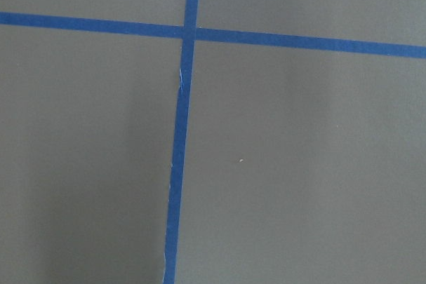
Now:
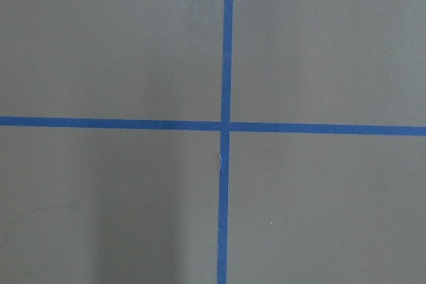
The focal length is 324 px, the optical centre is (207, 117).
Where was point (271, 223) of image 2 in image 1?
[241, 161]
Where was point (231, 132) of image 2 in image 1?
[196, 41]
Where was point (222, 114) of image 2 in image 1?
[185, 18]
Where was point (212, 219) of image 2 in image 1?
[165, 153]
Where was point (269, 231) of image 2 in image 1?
[237, 171]
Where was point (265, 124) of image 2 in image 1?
[242, 33]
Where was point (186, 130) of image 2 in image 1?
[137, 34]
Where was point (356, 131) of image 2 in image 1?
[359, 49]
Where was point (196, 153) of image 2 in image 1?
[149, 66]
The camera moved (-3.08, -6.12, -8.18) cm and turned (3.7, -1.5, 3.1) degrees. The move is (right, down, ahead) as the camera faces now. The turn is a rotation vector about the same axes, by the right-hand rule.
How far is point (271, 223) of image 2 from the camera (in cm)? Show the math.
Match in image 1: (241, 161)
Lens distortion: small
Corrected for the turn = (241, 161) rotated by (-3.7, 1.5, -3.1) degrees = (253, 181)
Shift in y = 181 - 223 = -42 px
Pixels from centre = 181 - 117 = 64 px
Depth = (focal length * move down - pixels from centre * move ahead) / shift = (324 * (-6.12) - 64 * (-8.18)) / (-42) = (-1982.88 - (-523.52)) / (-42) = -1459.36 / (-42) = 34.7 cm
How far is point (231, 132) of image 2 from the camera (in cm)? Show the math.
Match in image 1: (196, 41)
Lens distortion: small
Corrected for the turn = (196, 41) rotated by (-3.7, 1.5, -3.1) degrees = (201, 63)
Shift in y = 63 - 132 = -69 px
Pixels from centre = 63 - 117 = -54 px
Depth = (focal length * move down - pixels from centre * move ahead) / shift = (324 * (-6.12) - (-54) * (-8.18)) / (-69) = (-1982.88 - 441.72) / (-69) = -2424.6 / (-69) = 35.1 cm
